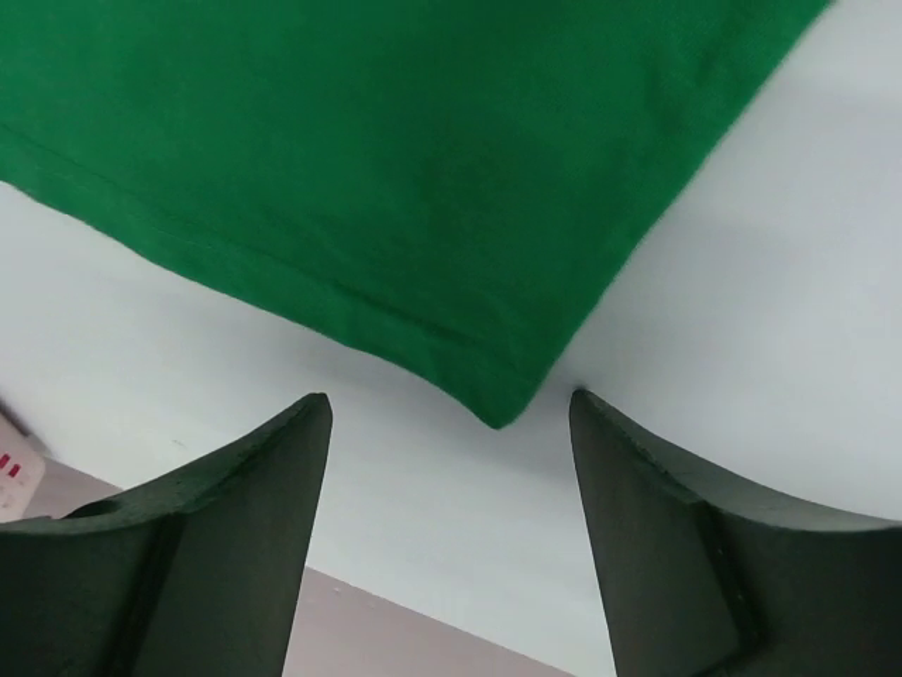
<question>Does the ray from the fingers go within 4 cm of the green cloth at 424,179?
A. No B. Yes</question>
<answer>A</answer>
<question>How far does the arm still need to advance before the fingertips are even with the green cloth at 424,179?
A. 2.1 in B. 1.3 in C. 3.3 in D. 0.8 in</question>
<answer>D</answer>
